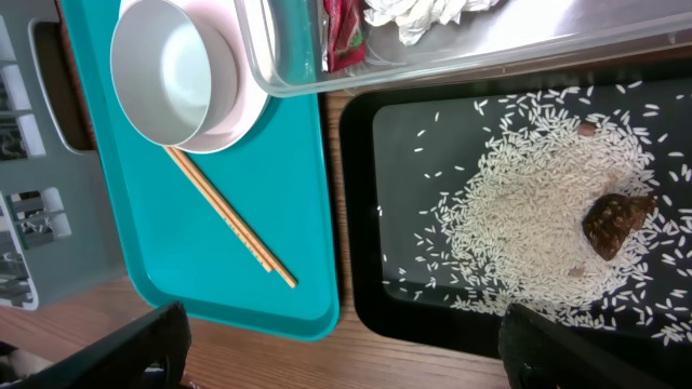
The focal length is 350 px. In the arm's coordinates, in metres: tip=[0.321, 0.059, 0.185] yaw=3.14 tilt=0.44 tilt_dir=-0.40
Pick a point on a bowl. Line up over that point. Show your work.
Bowl: pixel (174, 75)
Where the gripper would land: (446, 180)
Error right in the image: about -0.268 m
Error up in the image: about 0.083 m
Image right, in the arm's axes = (cos(yaw), sin(yaw)) = (cos(3.14), sin(3.14)) = (-1.000, 0.002)
Image up, in the arm's axes = (-sin(yaw), cos(yaw)) = (-0.002, -1.000)
Move = error right * image right + error up * image up = -0.268 * (-1.000, 0.002) + 0.083 * (-0.002, -1.000) = (0.268, -0.084) m
Goal = tip + move = (0.321, 0.059) + (0.268, -0.084) = (0.589, -0.025) m
Length of the move = sqrt(0.268^2 + (-0.084)^2) = 0.281 m
Lined up to begin with (within 0.02 m)? 0.281 >= 0.02, so no
